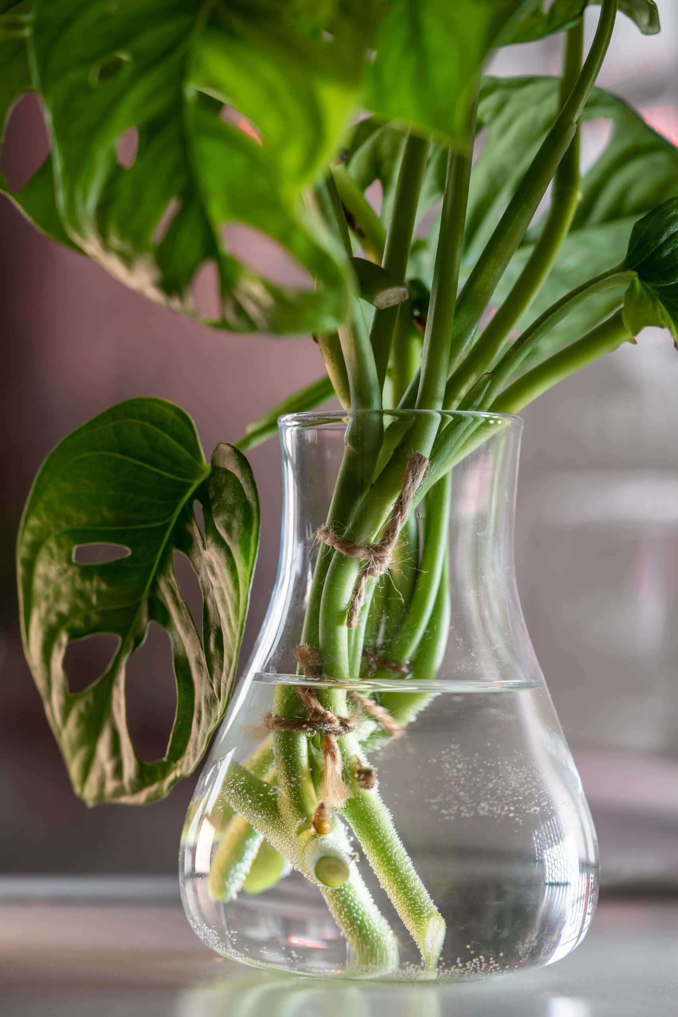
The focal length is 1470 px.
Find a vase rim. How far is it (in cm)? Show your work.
Position in the image: (349, 415)
Endpoints: (277, 419), (522, 417)
Size in the image = sqrt((522 - 277)^2 + (419 - 417)^2) = 245 px
True size: about 6.8 cm
Depth = focal length * true size / size in the image = 1470 * 6.8 / 245 = 40.8 cm
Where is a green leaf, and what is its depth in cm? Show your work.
Position in the image: (136, 588)
Endpoints: (121, 798), (148, 399)
Size in the image = sqrt((148 - 121)^2 + (798 - 399)^2) = 400 px
True size: about 12.3 cm
Depth = focal length * true size / size in the image = 1470 * 12.3 / 400 = 45.2 cm
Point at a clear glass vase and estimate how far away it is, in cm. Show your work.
Position in the image: (395, 745)
Endpoints: (383, 976), (408, 415)
Size in the image = sqrt((408 - 383)^2 + (976 - 415)^2) = 562 px
True size: about 15.1 cm
Depth = focal length * true size / size in the image = 1470 * 15.1 / 562 = 39.5 cm
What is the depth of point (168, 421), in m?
0.46
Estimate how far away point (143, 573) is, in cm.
45.8
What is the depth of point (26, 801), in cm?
58.9
